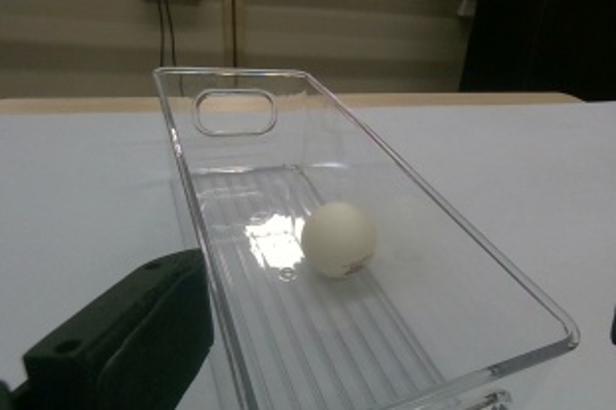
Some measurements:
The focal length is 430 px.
Operator: Teleop here, how wide is the cream-white ball so I can set the jaws? (in centimetres) Just the number.
Robot: 4
Operator: Work out how far the cream-white ball is from the camera's viewpoint. (in centimetres) Just the number.
Robot: 22
